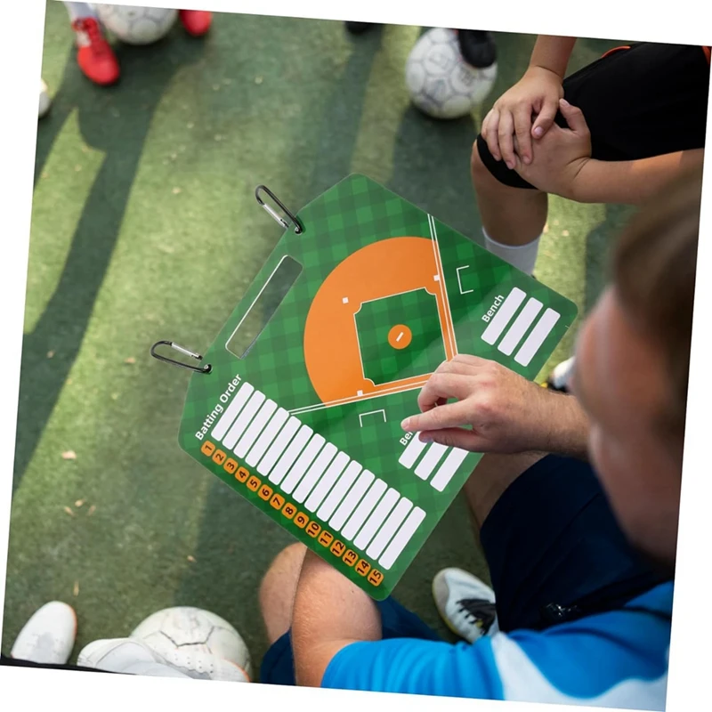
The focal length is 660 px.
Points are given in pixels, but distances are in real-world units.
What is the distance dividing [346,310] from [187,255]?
2.15 ft

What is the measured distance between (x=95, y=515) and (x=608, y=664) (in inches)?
39.7

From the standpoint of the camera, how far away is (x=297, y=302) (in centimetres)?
87

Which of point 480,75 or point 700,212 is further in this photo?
point 480,75

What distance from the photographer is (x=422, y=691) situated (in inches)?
29.3

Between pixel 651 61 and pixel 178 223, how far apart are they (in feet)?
3.10

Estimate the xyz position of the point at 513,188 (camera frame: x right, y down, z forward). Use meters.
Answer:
(0.24, -0.26, 1.02)

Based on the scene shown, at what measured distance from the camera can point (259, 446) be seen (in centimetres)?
84

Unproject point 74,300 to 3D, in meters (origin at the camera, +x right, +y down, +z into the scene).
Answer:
(-0.59, -0.12, 1.40)

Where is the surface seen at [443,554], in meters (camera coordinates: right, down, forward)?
(0.17, 0.38, 1.28)

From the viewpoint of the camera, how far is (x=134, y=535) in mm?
1315

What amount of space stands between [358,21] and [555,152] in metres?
0.75

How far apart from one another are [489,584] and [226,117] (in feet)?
3.67

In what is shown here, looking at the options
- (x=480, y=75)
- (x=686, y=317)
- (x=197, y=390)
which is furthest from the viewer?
(x=480, y=75)

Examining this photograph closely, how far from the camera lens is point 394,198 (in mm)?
884

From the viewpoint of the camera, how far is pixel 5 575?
4.23ft

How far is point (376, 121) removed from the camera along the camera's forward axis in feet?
4.77

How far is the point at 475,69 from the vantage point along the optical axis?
4.41ft

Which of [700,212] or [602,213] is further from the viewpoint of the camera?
[602,213]

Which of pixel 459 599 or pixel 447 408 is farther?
pixel 459 599

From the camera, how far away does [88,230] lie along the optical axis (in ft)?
4.67

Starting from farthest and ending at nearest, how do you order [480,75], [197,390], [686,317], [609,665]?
[480,75] → [197,390] → [609,665] → [686,317]

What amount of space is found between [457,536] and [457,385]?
58 centimetres
